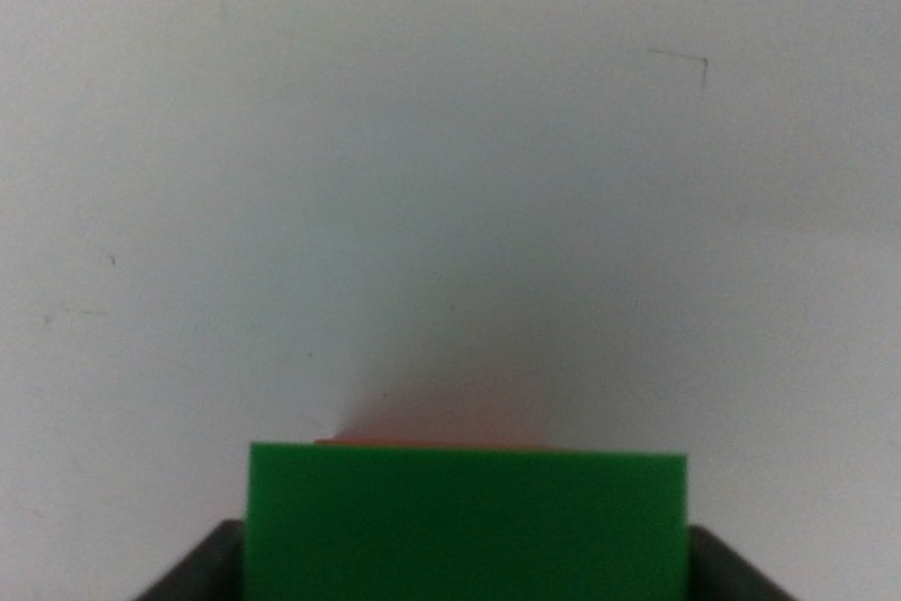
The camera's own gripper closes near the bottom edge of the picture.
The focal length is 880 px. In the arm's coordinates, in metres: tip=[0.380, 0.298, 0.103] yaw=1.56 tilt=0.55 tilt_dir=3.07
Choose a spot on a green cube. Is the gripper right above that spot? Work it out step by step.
Green cube: at (467, 566)
Spot straight below the gripper: (451, 593)
Gap right in the picture ≈ 0.001 m
Gap up in the picture ≈ 0.004 m
Picture right, in the arm's axes = (cos(yaw), sin(yaw)) = (cos(1.56), sin(1.56)) = (0.011, 1.000)
Picture up, in the arm's axes = (-sin(yaw), cos(yaw)) = (-1.000, 0.011)
Move = gap right × picture right + gap up × picture up = 0.001 × (0.011, 1.000) + 0.004 × (-1.000, 0.011) = (-0.004, 0.001) m
Target = tip + move = (0.380, 0.298) + (-0.004, 0.001) = (0.376, 0.299) m
Distance to move = √((-0.004)² + 0.001²) = 0.004 m
Lined up (within 0.02 m)? 0.004 < 0.02, so yes
